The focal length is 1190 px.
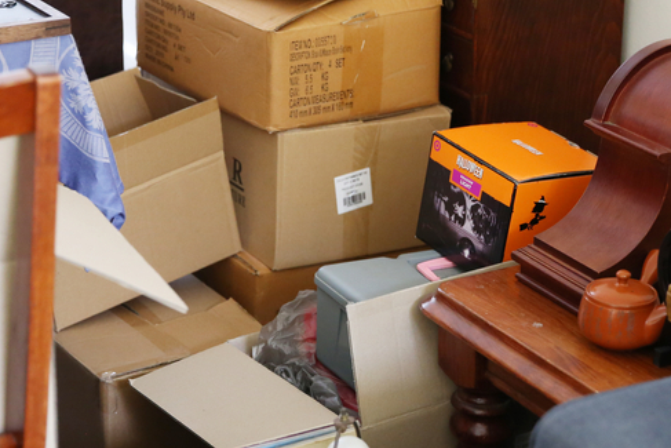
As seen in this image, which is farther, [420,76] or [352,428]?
[420,76]

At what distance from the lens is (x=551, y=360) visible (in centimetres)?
146

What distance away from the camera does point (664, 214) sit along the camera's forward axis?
4.99 ft

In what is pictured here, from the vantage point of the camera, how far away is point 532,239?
1720 mm

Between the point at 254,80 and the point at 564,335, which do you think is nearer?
the point at 564,335

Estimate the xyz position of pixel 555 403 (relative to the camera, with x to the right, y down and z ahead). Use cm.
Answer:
(27, 22, 146)

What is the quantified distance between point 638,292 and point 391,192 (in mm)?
771

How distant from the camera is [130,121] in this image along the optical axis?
7.63 feet

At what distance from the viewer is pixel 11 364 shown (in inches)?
42.2

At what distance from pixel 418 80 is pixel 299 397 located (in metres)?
0.64

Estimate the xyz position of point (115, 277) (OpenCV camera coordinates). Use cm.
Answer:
(-22, 5, 119)

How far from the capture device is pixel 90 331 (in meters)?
2.02

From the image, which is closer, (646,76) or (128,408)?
(646,76)

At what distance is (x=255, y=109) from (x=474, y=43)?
1.32 feet

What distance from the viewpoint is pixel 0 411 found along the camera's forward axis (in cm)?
111

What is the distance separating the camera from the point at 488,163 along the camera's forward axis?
5.83ft

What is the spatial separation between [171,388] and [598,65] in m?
0.98

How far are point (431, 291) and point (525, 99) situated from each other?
0.55 m

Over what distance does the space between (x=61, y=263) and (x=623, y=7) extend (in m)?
1.11

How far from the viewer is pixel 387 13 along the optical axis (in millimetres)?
2016

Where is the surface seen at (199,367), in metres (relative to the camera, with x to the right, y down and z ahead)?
(-0.21, 0.22, 1.86)
